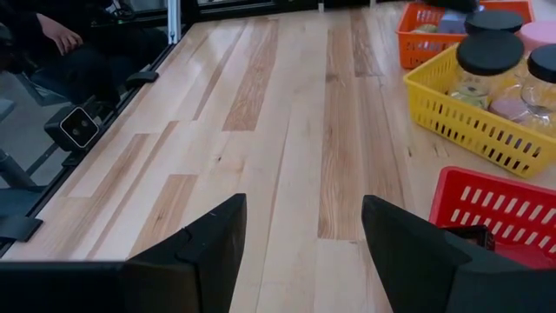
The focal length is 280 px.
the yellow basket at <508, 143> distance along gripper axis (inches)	5.6
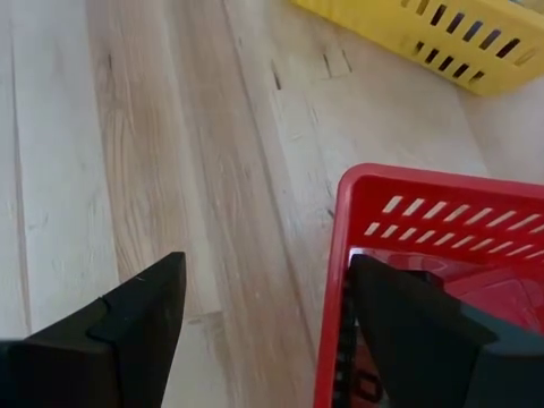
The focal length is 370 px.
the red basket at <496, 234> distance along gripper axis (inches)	0.9
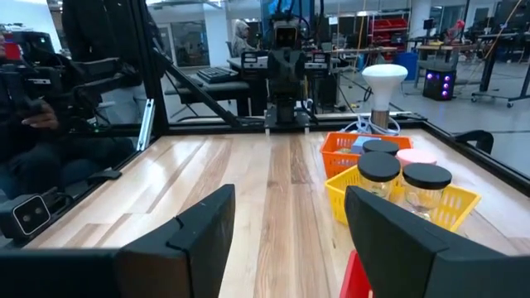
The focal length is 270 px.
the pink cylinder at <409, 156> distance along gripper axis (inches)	8.2
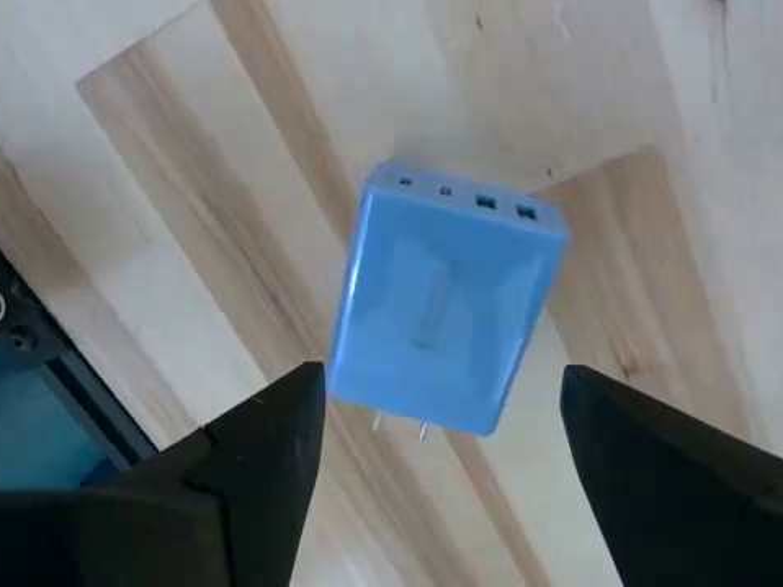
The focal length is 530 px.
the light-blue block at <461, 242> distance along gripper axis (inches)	0.4
